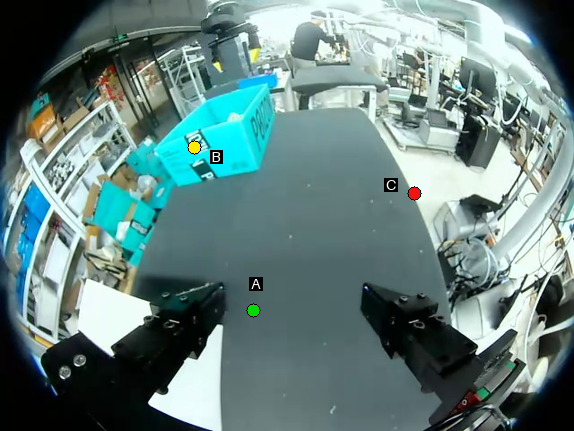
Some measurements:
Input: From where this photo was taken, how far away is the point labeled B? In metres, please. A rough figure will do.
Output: Approximately 0.42m
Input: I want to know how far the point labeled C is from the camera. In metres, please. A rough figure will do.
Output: Approximately 1.25m
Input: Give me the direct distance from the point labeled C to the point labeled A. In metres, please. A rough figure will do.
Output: Approximately 1.45m
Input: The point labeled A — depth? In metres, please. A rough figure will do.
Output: Approximately 0.28m
